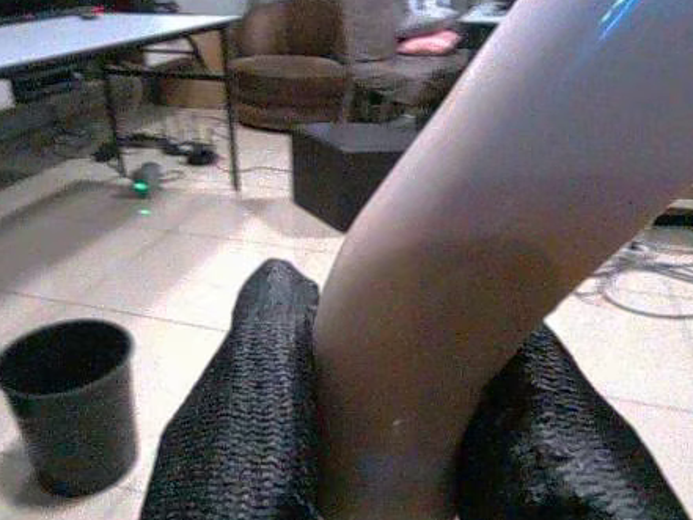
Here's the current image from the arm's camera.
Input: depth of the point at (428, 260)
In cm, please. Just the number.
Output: 6.3
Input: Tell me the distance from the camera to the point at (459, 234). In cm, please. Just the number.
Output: 6.1
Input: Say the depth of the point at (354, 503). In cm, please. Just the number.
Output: 7.6
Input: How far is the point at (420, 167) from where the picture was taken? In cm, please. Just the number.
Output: 6.5
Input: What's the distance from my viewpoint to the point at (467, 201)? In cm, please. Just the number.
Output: 6.1
